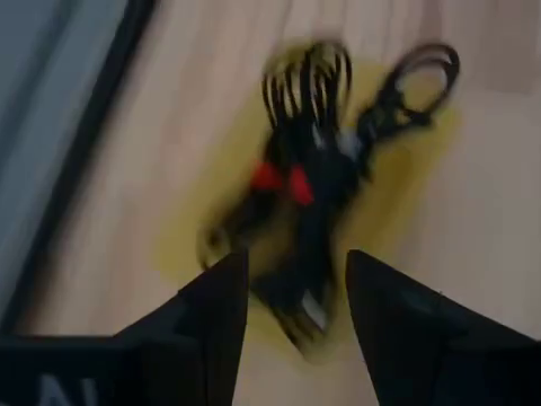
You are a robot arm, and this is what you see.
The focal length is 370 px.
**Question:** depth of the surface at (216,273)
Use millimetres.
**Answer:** About 87 mm.

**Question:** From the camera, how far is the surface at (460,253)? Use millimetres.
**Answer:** About 258 mm.

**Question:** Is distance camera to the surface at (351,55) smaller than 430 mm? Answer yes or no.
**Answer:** Yes.

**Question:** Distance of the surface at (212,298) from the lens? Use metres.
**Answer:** About 0.07 m.

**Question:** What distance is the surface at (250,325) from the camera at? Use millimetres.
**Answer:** About 264 mm.

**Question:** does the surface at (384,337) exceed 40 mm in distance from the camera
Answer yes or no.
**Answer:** Yes.

